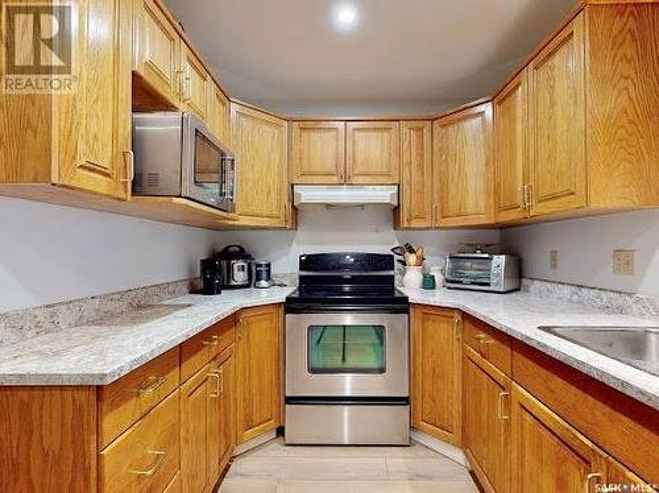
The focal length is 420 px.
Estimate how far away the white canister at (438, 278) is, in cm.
306.5
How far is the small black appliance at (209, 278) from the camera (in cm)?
262.9
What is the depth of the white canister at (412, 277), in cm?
304.3
